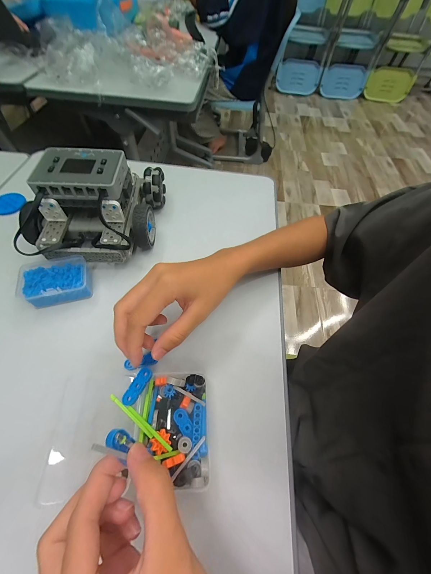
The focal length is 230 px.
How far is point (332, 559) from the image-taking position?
0.281 m

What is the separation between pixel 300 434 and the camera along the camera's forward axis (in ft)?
1.150

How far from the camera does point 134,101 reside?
2.220 ft

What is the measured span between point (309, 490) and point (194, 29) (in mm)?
1572

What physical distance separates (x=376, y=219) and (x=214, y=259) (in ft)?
0.682

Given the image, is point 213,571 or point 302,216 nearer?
point 213,571

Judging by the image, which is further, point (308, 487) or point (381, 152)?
point (381, 152)

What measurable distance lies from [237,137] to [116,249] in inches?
69.65

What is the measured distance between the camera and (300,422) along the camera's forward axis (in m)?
0.357

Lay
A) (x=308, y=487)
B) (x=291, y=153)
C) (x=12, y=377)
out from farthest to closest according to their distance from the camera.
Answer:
(x=291, y=153) → (x=308, y=487) → (x=12, y=377)

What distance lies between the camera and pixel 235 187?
49.2cm

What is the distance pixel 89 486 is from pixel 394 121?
9.769 feet

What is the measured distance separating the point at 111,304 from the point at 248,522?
26.3 centimetres

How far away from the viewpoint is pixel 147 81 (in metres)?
0.657

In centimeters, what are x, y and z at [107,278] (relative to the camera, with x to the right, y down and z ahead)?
(-14.9, -1.1, 32.3)

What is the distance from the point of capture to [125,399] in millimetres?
220

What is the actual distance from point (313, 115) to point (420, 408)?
251.7cm

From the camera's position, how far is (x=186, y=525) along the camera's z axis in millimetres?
200

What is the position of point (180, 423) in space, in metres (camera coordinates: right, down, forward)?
(-0.033, 0.130, 0.221)

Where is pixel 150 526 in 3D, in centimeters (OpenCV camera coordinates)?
(-3.4, 12.7, 12.4)

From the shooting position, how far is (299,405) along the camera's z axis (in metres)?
0.361

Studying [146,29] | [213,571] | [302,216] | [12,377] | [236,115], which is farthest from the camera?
[236,115]
